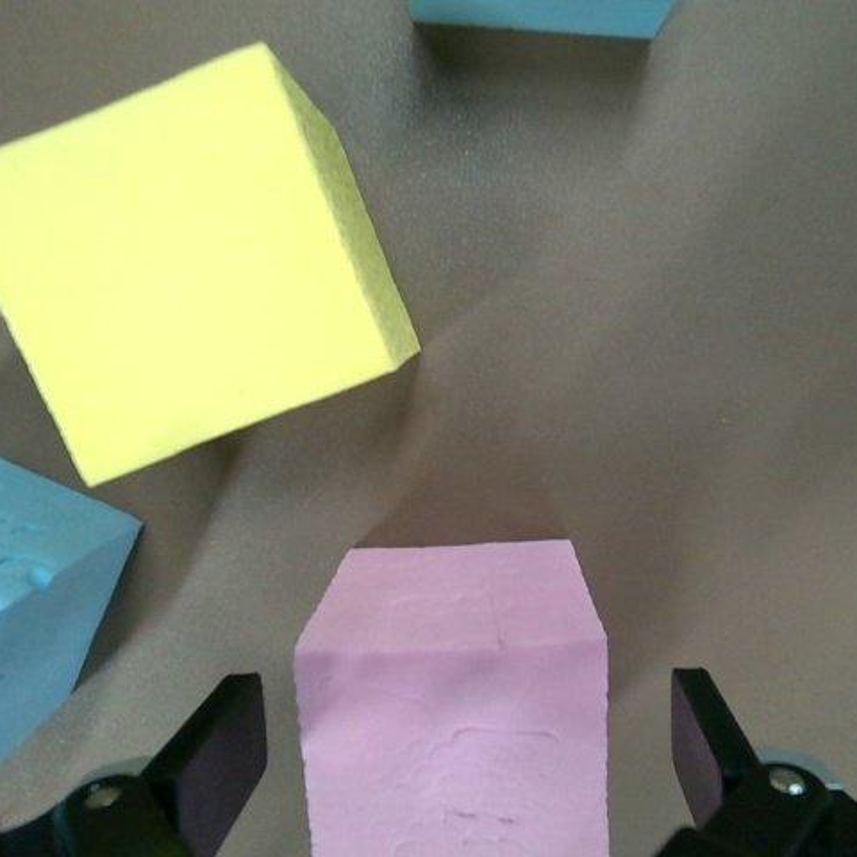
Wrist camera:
Vertical direction in the photo, the yellow block seen at (175,245) to the pink block seen at (452,661): down.
Left/right direction to push the yellow block seen at (175,245) to the light blue block seen at (33,552): left.
Sliding the yellow block seen at (175,245) over to the light blue block seen at (33,552) would move it in the image in this vertical direction: down.
The side of the image the light blue block seen at (33,552) must move toward to reach the pink block seen at (452,661) is the right.
